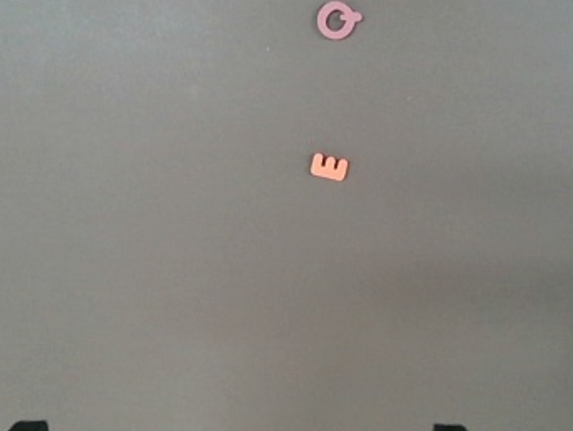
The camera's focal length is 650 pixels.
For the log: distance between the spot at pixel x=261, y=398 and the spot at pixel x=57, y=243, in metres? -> 0.257 m.
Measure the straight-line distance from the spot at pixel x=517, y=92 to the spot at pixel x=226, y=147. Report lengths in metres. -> 0.271 m.
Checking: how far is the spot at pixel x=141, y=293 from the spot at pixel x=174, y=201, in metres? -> 0.100 m.
